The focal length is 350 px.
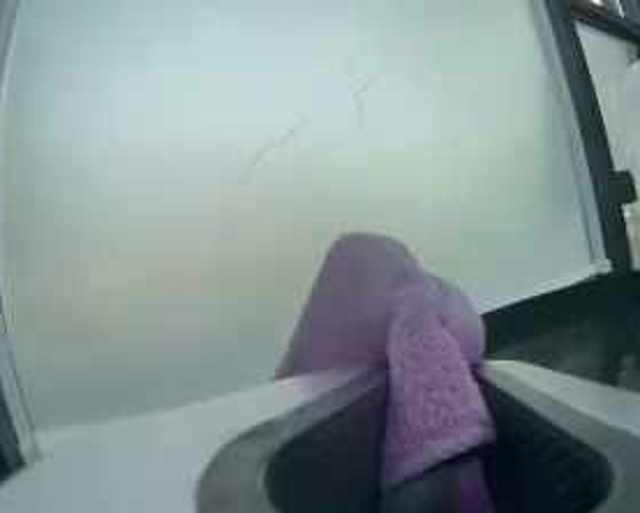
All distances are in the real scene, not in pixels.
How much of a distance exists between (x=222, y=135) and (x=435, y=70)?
1.914 feet

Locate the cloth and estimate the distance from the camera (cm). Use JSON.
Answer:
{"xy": [403, 368], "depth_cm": 9.4}

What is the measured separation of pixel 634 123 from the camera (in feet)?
1.609

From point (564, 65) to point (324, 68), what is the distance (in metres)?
0.900

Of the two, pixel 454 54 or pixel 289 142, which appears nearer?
pixel 289 142

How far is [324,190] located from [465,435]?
28.06 inches

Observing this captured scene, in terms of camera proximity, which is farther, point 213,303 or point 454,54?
point 454,54

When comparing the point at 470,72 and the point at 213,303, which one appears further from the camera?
the point at 470,72

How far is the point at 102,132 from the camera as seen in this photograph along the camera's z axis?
25.91 inches

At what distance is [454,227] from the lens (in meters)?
0.843

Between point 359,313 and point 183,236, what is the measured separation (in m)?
0.651

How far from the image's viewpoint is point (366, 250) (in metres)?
0.121

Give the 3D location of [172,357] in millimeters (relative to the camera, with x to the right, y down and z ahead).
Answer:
(-289, 197, 700)

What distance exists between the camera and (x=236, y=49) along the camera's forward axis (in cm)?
70.9

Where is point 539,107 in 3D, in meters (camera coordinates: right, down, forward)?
(0.714, -0.489, 0.926)

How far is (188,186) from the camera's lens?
702mm

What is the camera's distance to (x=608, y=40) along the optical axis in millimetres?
1032

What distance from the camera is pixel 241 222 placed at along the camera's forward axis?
72.6cm
